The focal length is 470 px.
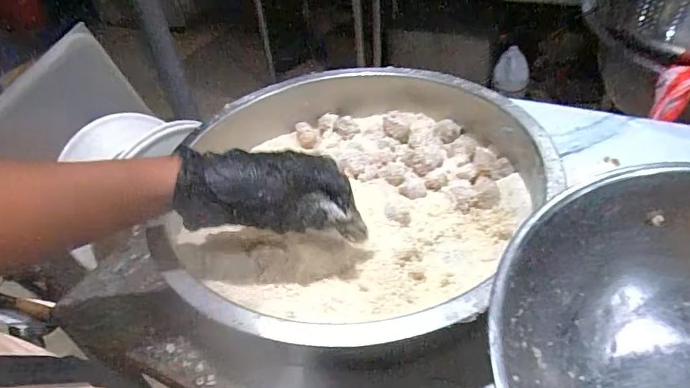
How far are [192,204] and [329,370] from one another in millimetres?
172

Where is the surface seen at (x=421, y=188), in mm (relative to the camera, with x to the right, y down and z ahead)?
(79, -5, 489)

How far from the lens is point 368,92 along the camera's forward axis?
0.599 m

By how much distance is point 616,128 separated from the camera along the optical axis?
56.2 centimetres

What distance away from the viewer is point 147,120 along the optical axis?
2.400ft

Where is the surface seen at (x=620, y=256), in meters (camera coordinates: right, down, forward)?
(0.212, 0.048, 0.364)

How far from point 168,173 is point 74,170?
0.070 metres

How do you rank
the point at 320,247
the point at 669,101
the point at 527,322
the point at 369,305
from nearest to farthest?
the point at 527,322, the point at 369,305, the point at 320,247, the point at 669,101

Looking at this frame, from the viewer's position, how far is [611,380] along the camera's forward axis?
34.3 centimetres

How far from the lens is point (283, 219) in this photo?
35.5 cm

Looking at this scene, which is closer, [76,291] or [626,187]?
[626,187]

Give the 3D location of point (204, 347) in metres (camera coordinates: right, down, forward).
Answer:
(-0.123, 0.134, 0.405)

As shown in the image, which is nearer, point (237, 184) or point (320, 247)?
point (237, 184)

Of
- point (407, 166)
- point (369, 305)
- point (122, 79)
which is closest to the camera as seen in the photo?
point (369, 305)

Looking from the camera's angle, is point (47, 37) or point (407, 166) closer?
point (407, 166)

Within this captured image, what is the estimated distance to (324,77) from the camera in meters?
0.590

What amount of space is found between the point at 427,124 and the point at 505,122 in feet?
0.341

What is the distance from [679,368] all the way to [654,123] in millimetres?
329

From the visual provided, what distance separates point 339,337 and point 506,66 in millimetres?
2080

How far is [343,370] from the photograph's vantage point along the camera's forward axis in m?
0.373

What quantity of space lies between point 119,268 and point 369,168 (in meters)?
0.286

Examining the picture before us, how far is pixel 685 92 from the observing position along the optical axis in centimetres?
59.4

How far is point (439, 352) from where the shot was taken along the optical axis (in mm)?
362
